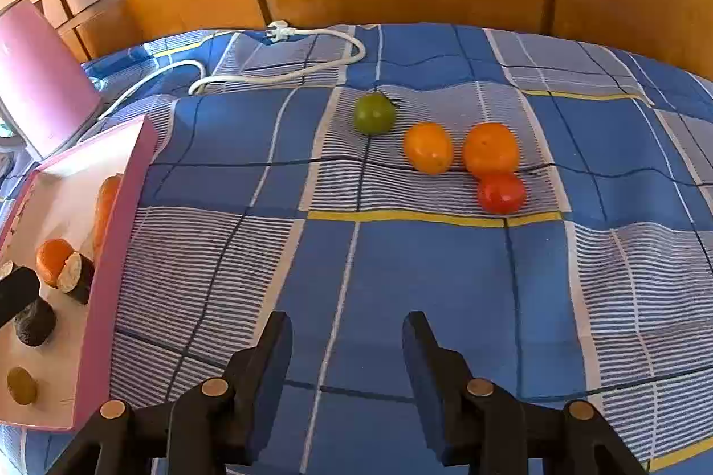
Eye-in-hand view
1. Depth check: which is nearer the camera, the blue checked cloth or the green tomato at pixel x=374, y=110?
the blue checked cloth
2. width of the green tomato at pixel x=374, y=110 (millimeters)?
31mm
